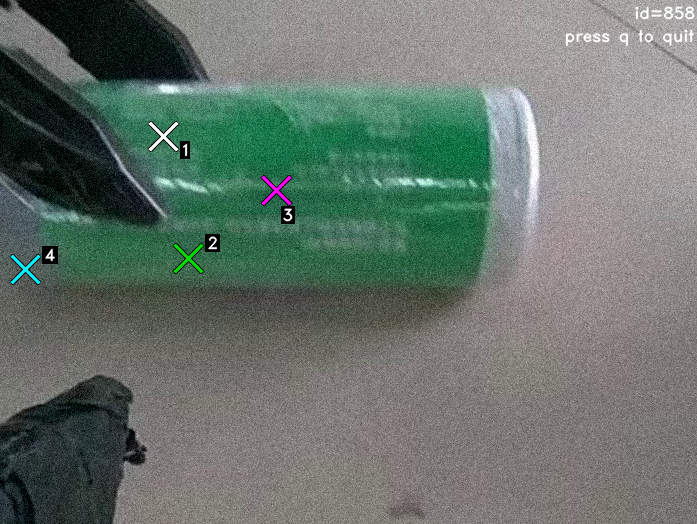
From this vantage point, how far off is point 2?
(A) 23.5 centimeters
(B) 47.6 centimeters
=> (A) 23.5 centimeters
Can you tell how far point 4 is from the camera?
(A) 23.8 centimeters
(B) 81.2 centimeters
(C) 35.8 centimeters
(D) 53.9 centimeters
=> (A) 23.8 centimeters
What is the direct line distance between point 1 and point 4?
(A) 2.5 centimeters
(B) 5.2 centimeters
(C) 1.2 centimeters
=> (B) 5.2 centimeters
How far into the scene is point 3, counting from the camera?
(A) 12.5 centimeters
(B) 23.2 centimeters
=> (B) 23.2 centimeters
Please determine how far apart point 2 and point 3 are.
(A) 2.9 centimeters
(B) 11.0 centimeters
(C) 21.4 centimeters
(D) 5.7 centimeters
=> (A) 2.9 centimeters
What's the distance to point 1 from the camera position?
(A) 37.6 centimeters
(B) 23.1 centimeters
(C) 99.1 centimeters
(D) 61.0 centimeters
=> (B) 23.1 centimeters
